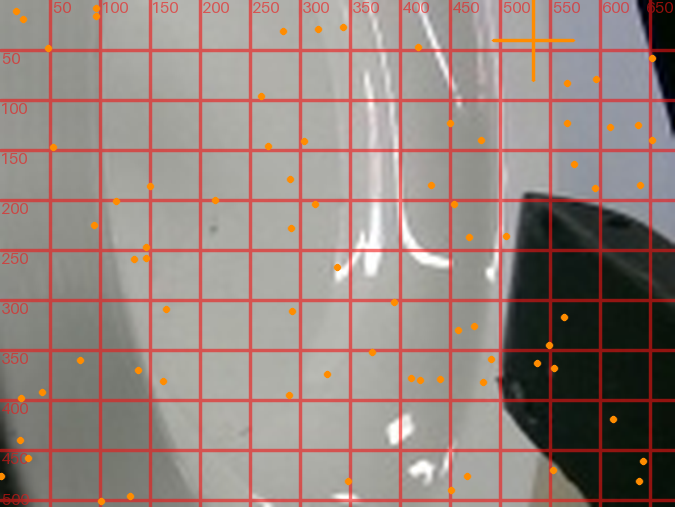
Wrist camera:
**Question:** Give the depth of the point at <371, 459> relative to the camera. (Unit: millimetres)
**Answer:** 194 millimeters

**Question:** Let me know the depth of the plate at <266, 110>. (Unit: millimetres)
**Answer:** 177 millimeters

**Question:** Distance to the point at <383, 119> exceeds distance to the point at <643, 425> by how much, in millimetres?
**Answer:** 132 millimeters

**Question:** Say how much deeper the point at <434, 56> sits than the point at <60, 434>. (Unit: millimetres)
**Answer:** 145 millimeters

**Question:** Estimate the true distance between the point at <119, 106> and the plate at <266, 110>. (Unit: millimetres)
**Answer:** 49 millimeters

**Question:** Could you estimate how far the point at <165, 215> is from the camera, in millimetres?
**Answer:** 146 millimeters

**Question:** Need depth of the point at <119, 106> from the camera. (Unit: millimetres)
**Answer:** 132 millimeters

